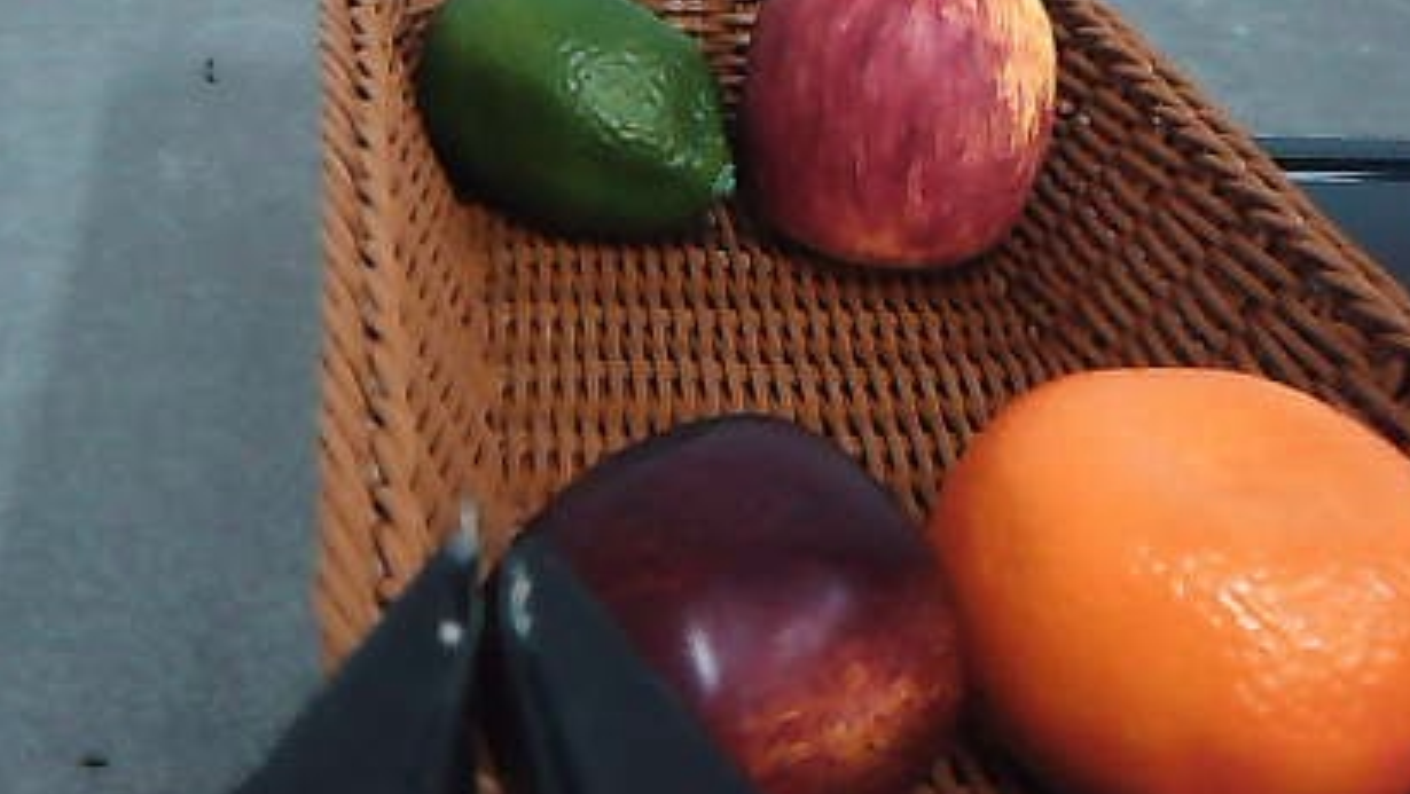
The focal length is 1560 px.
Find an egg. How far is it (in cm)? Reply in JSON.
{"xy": [754, 610], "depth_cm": 20.1}
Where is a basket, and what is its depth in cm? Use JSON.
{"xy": [397, 256], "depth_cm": 27.3}
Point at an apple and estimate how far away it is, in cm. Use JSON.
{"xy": [899, 111], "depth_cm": 33.8}
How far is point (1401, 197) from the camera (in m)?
0.451
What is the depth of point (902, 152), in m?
0.340
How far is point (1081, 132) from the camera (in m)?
0.375
